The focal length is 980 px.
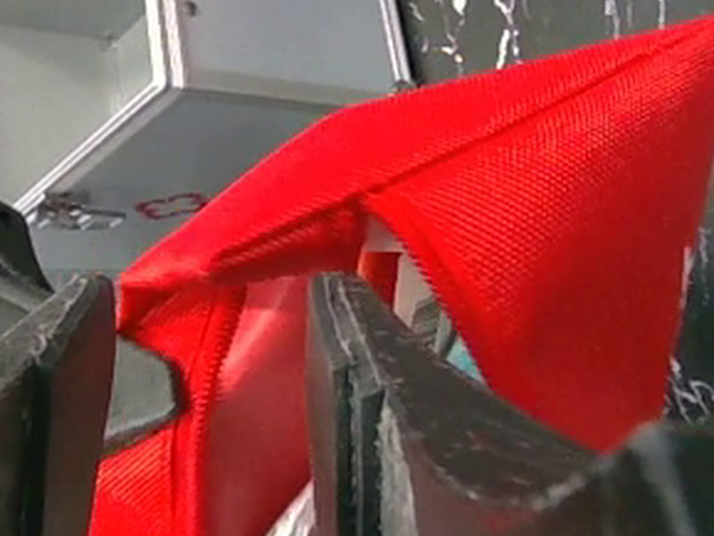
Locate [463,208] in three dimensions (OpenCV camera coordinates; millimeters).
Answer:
(18, -10, 168)

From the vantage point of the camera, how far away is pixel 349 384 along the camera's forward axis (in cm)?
10.4

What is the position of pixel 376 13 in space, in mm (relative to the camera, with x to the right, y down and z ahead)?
(8, -103, 389)

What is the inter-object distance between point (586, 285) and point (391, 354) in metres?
0.076

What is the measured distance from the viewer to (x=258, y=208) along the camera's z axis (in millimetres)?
179

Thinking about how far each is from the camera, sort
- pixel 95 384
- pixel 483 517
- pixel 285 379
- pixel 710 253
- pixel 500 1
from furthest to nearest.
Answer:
pixel 500 1 > pixel 710 253 > pixel 285 379 > pixel 95 384 > pixel 483 517

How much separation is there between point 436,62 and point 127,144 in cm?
12.5

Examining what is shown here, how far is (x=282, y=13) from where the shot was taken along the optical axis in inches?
13.97

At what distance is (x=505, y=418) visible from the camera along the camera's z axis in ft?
0.299

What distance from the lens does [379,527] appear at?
0.086 meters

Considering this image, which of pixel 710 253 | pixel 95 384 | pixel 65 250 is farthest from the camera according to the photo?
pixel 65 250

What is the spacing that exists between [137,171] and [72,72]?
0.695 ft

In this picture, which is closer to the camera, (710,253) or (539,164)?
(539,164)

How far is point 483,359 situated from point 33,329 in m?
0.072

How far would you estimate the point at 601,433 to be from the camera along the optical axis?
0.578ft

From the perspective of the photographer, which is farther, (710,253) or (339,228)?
(710,253)

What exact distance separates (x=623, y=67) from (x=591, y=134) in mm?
20

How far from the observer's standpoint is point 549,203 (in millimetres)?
171

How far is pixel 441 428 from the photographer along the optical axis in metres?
0.087

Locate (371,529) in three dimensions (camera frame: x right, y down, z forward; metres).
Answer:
(0.001, 0.024, 0.091)

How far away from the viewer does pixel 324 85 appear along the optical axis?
35.9 cm

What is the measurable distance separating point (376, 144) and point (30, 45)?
43.5cm

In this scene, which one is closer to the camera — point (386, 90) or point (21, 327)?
point (21, 327)
